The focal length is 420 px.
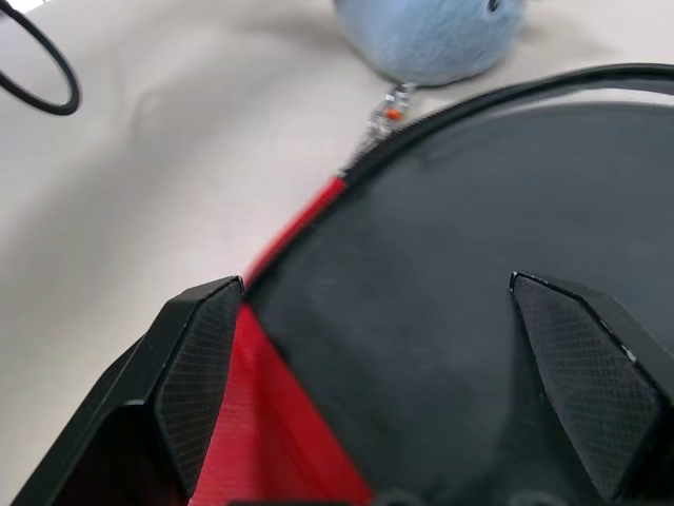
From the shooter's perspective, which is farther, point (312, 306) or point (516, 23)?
point (516, 23)

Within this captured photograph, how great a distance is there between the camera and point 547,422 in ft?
0.302

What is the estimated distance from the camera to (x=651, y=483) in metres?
0.062

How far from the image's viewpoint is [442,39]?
0.528 ft

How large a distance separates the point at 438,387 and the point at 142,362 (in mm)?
67

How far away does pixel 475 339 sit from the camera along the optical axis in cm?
10.3

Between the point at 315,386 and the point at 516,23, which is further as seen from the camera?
the point at 516,23

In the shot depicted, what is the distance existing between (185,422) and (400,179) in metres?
0.096

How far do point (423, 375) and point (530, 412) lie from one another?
0.025 metres

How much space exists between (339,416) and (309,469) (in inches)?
0.53

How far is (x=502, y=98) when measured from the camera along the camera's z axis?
144 mm

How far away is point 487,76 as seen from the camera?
0.574 feet

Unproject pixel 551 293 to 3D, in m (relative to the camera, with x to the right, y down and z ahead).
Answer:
(0.047, 0.009, 0.088)

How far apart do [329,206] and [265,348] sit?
0.162 ft

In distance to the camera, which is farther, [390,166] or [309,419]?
[390,166]

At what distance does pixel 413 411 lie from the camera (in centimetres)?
9.7

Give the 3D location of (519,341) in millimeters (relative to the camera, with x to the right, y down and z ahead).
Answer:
(46, 22, 101)

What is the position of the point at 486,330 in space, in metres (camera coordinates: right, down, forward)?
(0.039, 0.019, 0.103)

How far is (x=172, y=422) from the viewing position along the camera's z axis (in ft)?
0.209

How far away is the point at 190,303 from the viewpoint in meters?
0.078
